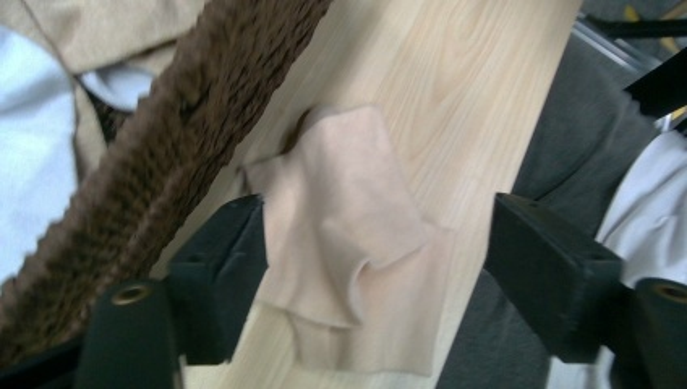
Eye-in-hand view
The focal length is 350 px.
Between point (616, 287) and point (324, 192), the one more in the foreground is point (616, 287).
The distance between the lens and point (465, 104) is 23 cm.
From the lens, point (315, 162) is about 18 cm away.
Point (328, 355) and point (616, 287) are 14 cm apart.
distance from point (324, 192) to point (465, 104) is roughly 12 cm
